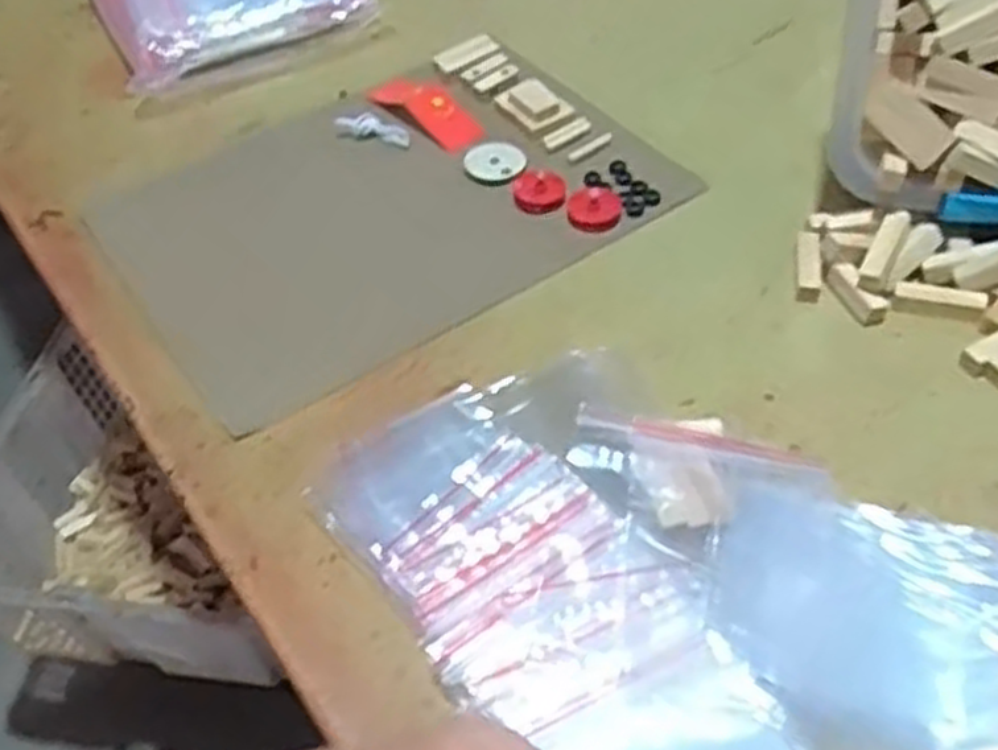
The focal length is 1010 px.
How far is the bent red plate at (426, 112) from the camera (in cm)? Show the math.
Edges: (386, 83), (476, 142)
Physical span ≈ 6.5 cm
Apparent span = √((476 − 386)² + (142 − 83)²) = 108 px
Distance = focal length × physical span / apparent span = 1010 × 6.5 / 108 = 60.8 cm
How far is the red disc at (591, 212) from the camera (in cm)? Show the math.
Edges: (565, 209), (623, 209)
Physical span ≈ 3.1 cm
Apparent span = 623 − 565 = 58 px
Distance = focal length × physical span / apparent span = 1010 × 3.1 / 58 = 54.0 cm
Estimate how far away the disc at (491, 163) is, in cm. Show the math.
Edges: (462, 162), (527, 162)
Physical span ≈ 3.7 cm
Apparent span = 527 − 462 = 65 px
Distance = focal length × physical span / apparent span = 1010 × 3.7 / 65 = 57.5 cm
